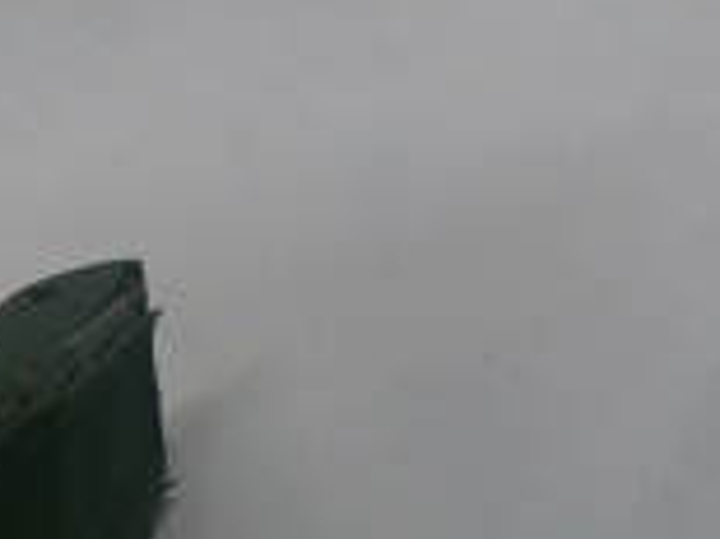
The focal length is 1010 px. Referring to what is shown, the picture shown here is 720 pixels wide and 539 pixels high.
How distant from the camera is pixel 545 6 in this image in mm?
150

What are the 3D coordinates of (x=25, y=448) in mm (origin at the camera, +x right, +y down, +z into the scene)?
(-22, 12, 69)

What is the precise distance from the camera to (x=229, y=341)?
11.6cm

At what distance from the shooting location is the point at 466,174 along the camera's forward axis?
5.12 inches

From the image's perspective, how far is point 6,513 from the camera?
6.6cm

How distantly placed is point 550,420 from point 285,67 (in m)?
0.066

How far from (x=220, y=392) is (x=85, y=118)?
0.159ft

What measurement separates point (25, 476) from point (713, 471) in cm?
6.8

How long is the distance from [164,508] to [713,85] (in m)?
0.092

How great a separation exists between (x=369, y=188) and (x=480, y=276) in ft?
0.065

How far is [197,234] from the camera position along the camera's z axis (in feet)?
0.415

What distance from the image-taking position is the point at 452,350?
113 millimetres

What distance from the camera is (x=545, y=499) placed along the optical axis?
0.332 ft

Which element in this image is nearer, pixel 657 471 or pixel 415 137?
pixel 657 471

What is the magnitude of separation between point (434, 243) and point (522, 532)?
39 mm

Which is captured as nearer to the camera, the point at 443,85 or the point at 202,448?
the point at 202,448

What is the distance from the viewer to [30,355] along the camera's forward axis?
7.6 centimetres

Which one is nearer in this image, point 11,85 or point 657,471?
point 657,471

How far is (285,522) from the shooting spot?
102 millimetres

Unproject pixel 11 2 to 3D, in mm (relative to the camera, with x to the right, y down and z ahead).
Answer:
(-50, -39, 157)

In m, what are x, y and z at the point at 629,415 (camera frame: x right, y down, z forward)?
(0.029, 0.016, 0.107)
